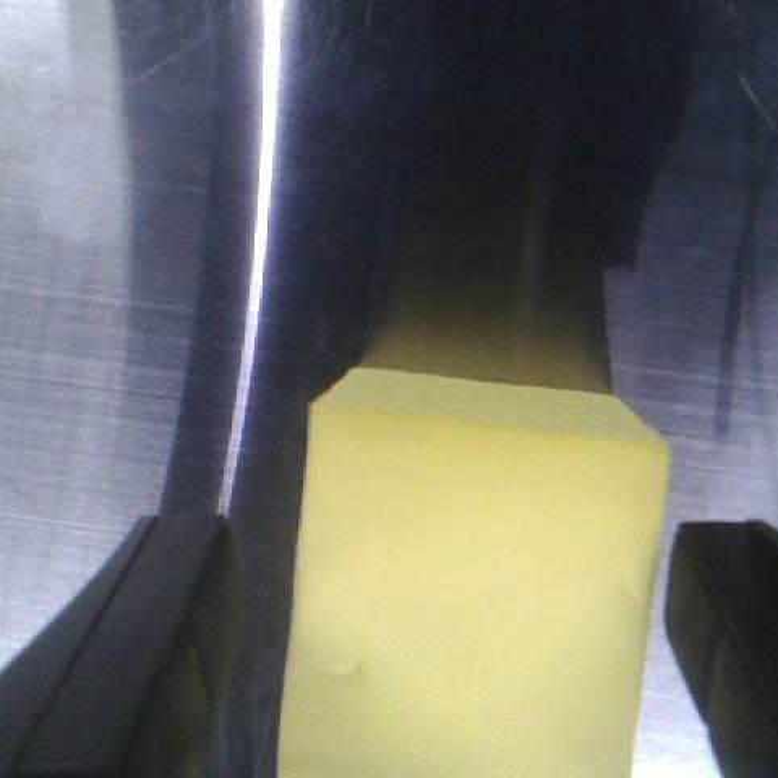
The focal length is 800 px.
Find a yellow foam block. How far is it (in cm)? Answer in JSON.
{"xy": [483, 517], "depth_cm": 12.4}
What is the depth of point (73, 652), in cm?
7.9
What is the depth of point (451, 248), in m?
0.179
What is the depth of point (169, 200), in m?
0.181
